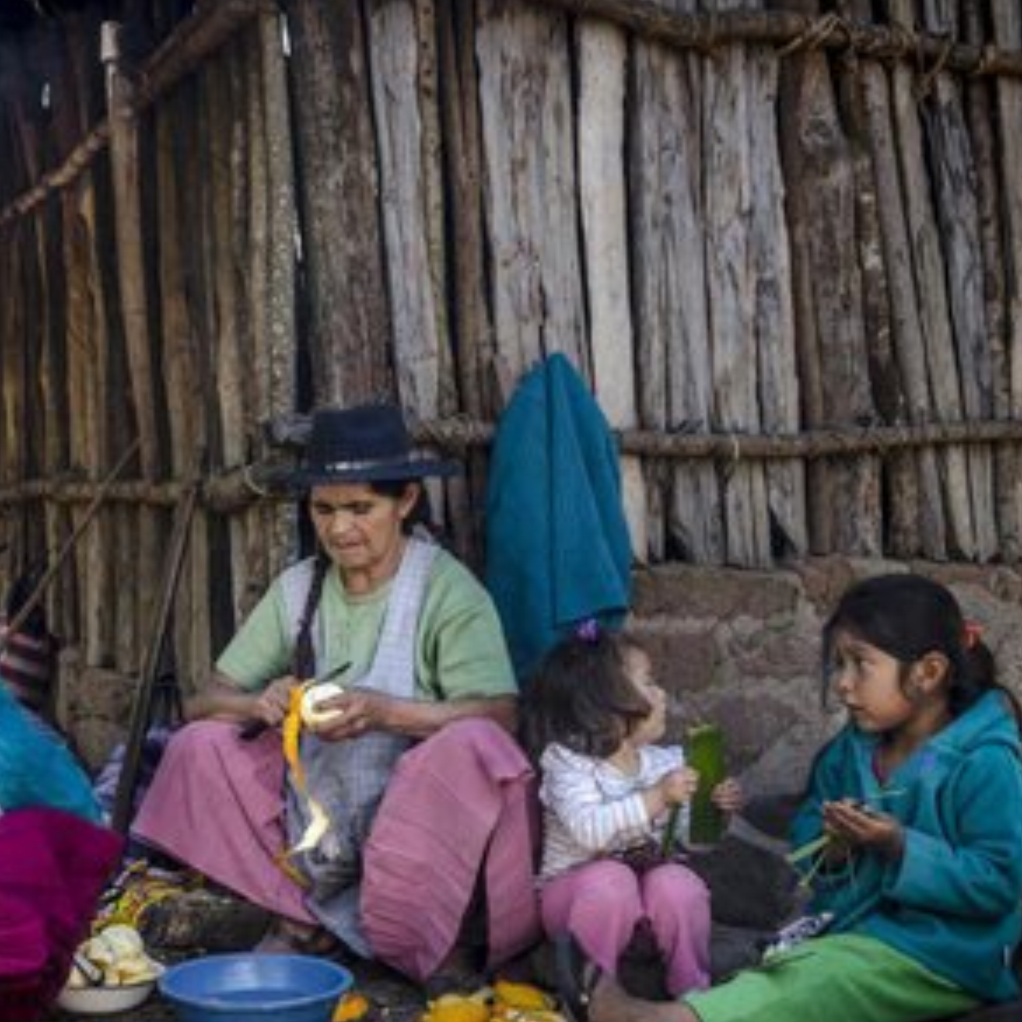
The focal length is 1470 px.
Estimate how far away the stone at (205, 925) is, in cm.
385.2
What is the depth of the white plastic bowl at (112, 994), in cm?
347.5
